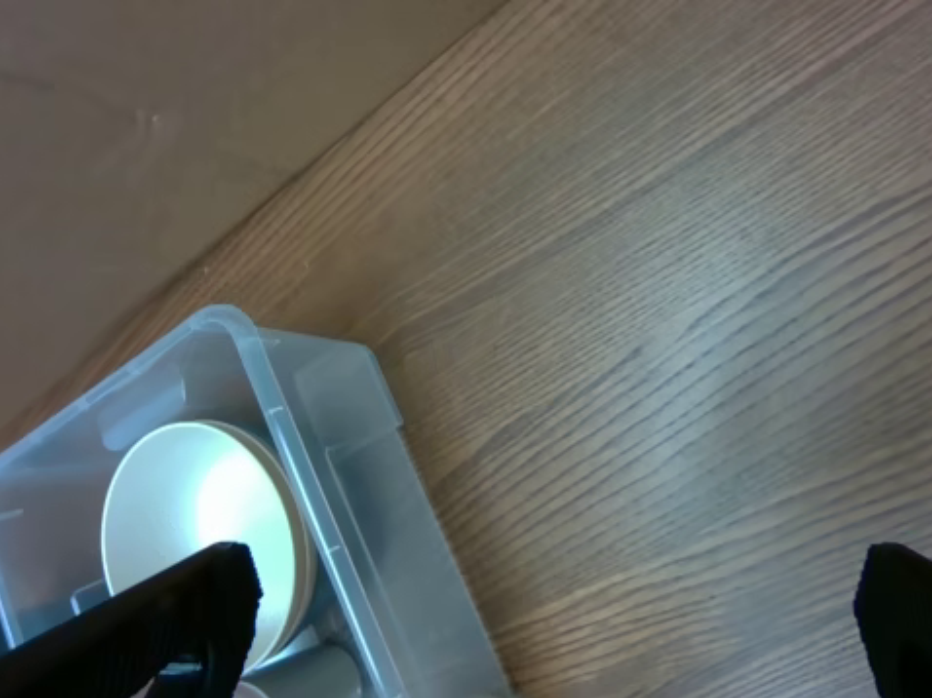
Depth-wise, along the approach, the container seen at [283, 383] lies in front of the fingers by 235 mm.
The approach-axis offset between the TCP and the white bowl seen at [199, 494] is 286 mm.
To grasp the container, the jaws have to slide left.
In the photo, the white bowl seen at [199, 494] is found to the left of the gripper.
